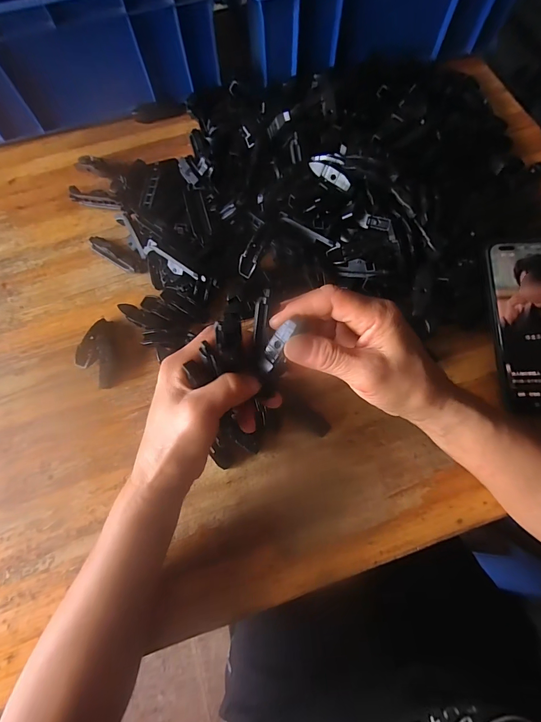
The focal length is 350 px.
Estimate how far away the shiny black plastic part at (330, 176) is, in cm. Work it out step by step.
Edges: (309, 162), (350, 186)
Physical span ≈ 4.6 cm
Span in pixels = √((350 − 309)² + (186 − 162)²) = 48 px
Depth = focal length × physical span / span in pixels = 350 × 4.6 / 48 = 33.5 cm
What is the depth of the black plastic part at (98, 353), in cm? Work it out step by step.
Edges: (101, 318), (107, 388)
Physical span ≈ 6.9 cm
Span in pixels = √((107 − 101)² + (388 − 318)²) = 70 px
Depth = focal length × physical span / span in pixels = 350 × 6.9 / 70 = 34.5 cm
